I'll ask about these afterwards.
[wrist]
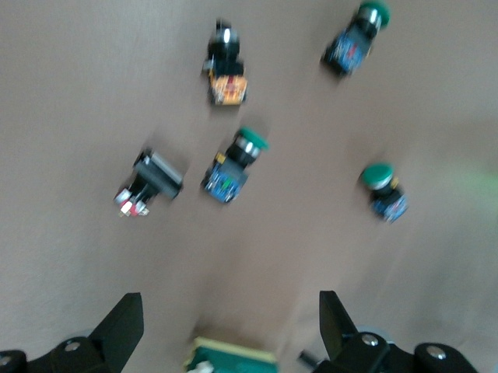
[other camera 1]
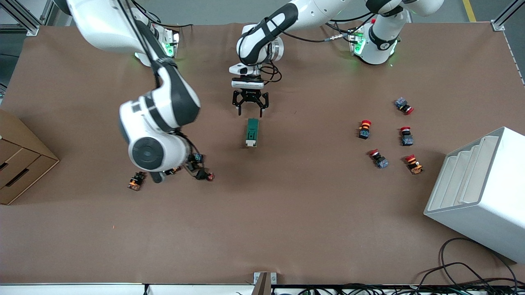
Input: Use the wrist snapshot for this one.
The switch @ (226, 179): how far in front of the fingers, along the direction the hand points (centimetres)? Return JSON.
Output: {"result_cm": 15.6}
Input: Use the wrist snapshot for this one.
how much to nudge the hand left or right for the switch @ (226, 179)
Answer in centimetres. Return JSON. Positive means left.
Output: {"left_cm": 1.3}
